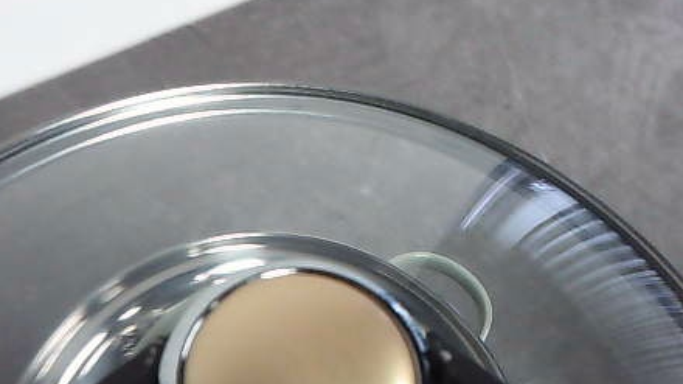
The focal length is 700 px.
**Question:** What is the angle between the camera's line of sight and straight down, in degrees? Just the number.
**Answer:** 42

